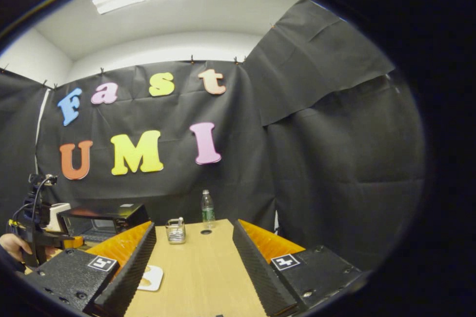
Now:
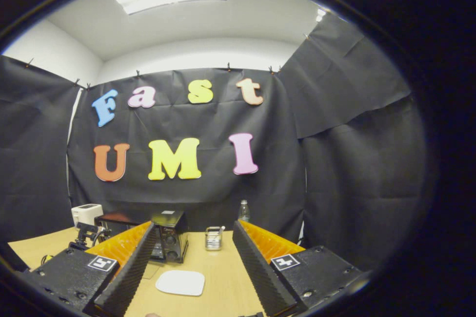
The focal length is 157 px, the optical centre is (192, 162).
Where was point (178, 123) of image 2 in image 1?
[139, 116]
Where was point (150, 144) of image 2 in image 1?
[112, 139]
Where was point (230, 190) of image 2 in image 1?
[194, 181]
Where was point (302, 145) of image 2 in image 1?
[267, 132]
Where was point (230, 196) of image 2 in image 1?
[195, 187]
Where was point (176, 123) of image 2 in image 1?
[137, 117]
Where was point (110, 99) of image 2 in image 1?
[75, 97]
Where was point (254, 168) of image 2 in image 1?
[217, 157]
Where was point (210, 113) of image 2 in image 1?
[171, 104]
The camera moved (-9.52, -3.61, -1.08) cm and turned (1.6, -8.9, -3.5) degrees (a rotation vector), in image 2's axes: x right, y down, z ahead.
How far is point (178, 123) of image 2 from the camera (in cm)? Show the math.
In image 1: (139, 116)
Lens distortion: too large to triangulate
Depth ≈ 111.0 cm
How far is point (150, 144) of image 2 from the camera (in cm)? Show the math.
In image 1: (112, 139)
Lens distortion: too large to triangulate
Depth ≈ 108.2 cm
